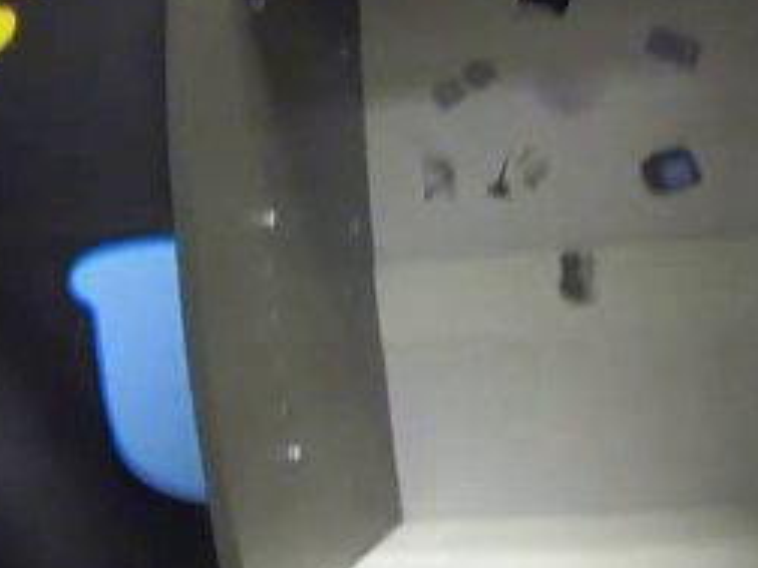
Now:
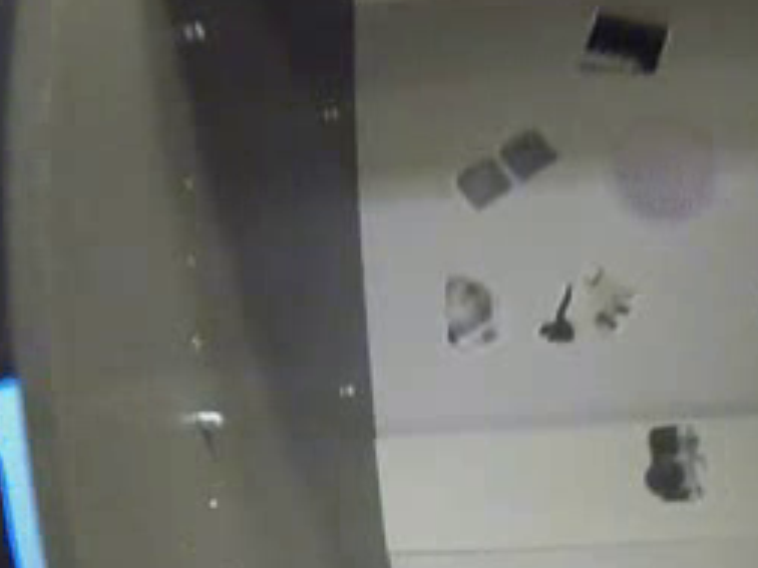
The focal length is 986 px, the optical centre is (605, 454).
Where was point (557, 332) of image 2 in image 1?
[498, 190]
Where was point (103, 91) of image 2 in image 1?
[208, 41]
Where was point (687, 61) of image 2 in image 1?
[587, 6]
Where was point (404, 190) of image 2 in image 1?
[394, 99]
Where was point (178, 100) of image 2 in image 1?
[248, 45]
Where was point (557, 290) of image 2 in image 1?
[498, 162]
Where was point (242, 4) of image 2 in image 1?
out of view
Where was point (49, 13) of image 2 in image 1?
out of view
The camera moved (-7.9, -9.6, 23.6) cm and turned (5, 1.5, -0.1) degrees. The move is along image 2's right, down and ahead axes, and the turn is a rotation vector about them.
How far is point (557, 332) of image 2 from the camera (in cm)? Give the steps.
In image 1: (498, 190)
Lens distortion: too large to triangulate
Estimated depth ≈ 54.2 cm
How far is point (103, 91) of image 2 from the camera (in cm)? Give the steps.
In image 1: (208, 41)
Lens distortion: too large to triangulate
Estimated depth ≈ 27.3 cm
